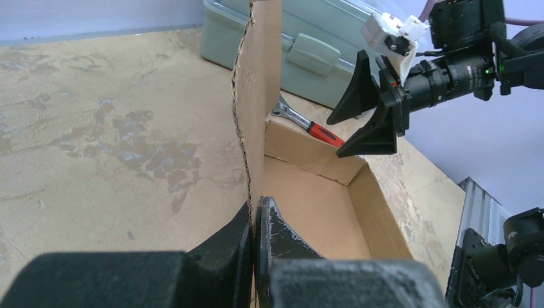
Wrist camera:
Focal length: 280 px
Pixel x=520, y=203 — depth?
Answer:
about 665 millimetres
Could you check if pixel x=49, y=210 is closer to the camera than 150 millimetres?
Answer:
no
Give me the depth of pixel x=372, y=231.
Answer:
about 417 millimetres
Depth to pixel x=206, y=210, please.
Answer:
about 355 millimetres
Guess how far pixel x=201, y=178 is from the lens.
Answer:
about 380 millimetres
How far is pixel x=88, y=205 from me, looking through this camera?
Answer:
about 299 millimetres
I'm checking: pixel x=448, y=21 further than 190 millimetres from the camera?
Answer:
yes
Between pixel x=206, y=210 and pixel x=448, y=21, how far is it?
Answer:
about 364 millimetres
